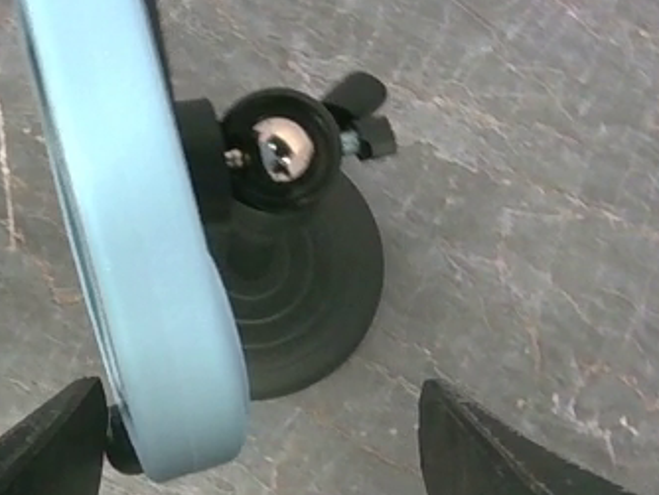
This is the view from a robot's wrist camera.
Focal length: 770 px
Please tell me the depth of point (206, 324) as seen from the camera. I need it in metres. 0.082 metres
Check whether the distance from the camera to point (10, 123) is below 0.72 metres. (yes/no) yes
